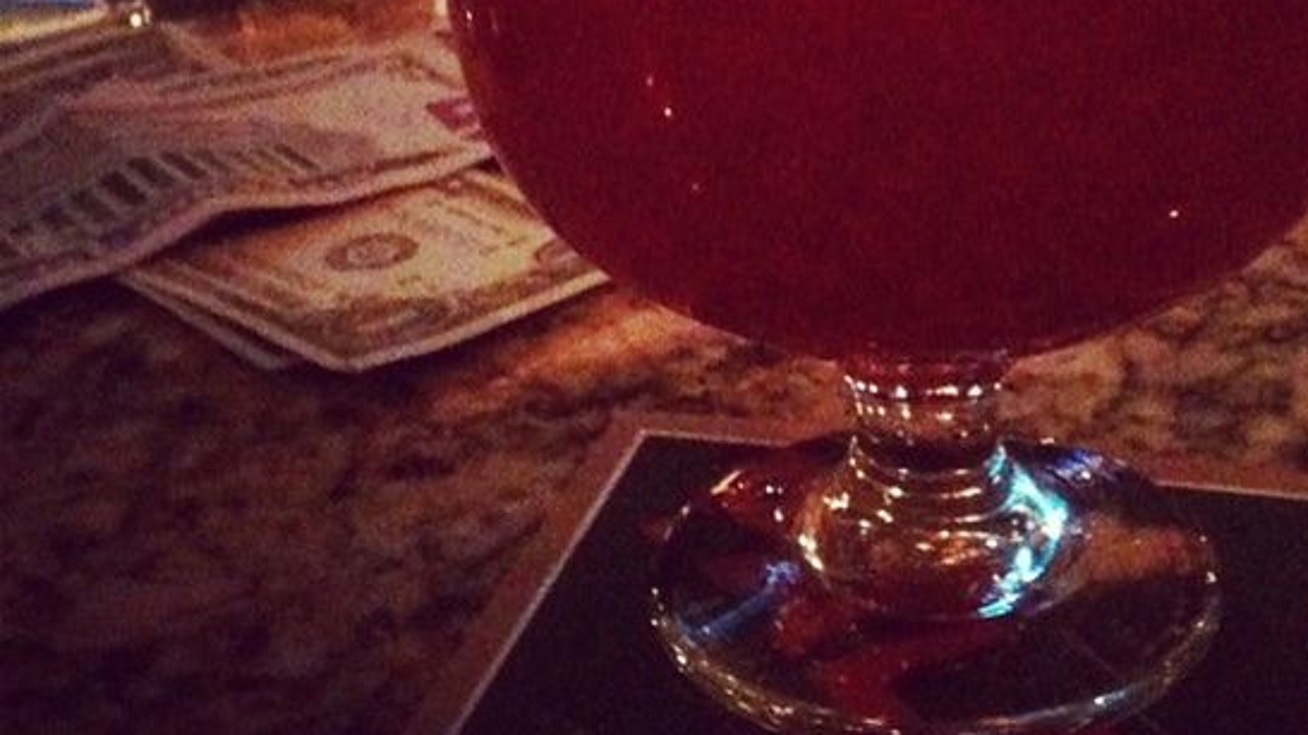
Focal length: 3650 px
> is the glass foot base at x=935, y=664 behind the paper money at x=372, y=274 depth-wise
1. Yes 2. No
2
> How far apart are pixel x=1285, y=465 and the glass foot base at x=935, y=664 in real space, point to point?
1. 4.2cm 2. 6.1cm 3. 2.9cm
2
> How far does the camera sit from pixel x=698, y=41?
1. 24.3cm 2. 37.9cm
2
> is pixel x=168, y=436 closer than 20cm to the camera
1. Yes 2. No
2
